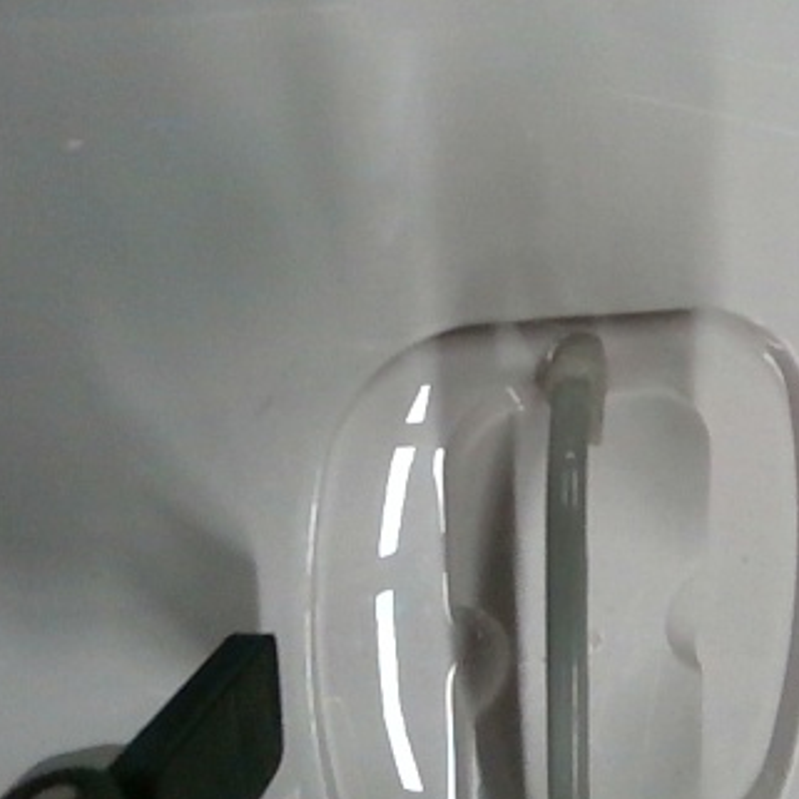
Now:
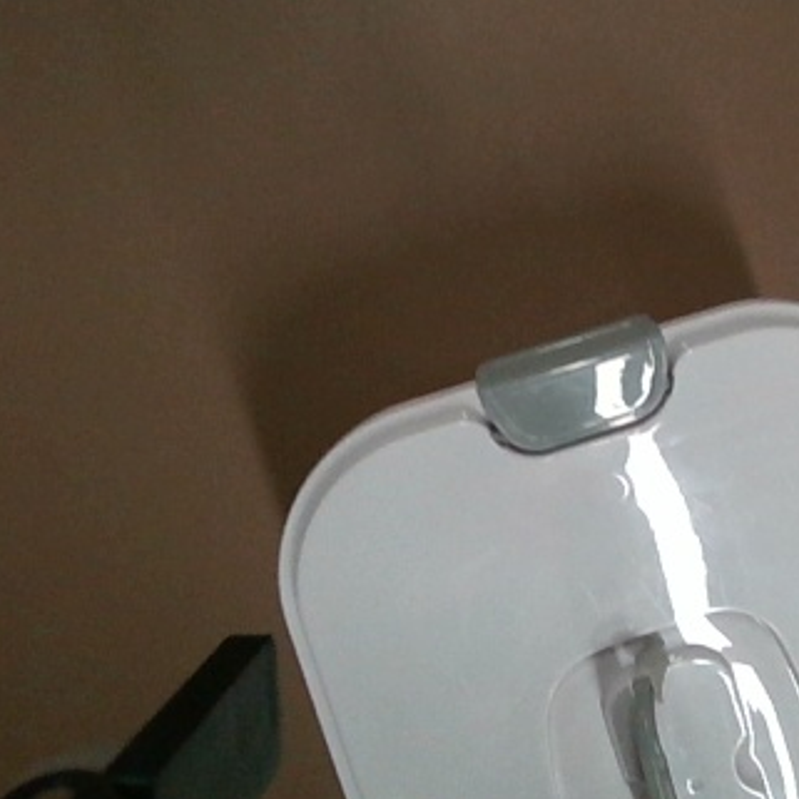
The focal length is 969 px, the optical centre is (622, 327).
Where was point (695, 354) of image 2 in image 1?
out of view
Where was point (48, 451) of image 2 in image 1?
out of view
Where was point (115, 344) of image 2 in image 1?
out of view
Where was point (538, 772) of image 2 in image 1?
[280, 554]
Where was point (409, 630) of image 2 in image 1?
[42, 142]
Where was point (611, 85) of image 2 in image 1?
out of view
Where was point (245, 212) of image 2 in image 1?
out of view
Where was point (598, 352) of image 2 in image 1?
out of view
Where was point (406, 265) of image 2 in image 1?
out of view
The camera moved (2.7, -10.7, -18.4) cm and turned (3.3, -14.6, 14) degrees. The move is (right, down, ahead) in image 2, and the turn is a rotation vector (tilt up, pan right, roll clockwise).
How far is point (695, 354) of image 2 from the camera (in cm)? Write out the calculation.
Match in image 1: out of view, so can't triangulate
Depth by eye ~ 33.7 cm
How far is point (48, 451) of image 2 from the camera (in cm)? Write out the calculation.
Match in image 1: out of view, so can't triangulate
Depth by eye ~ 45.2 cm
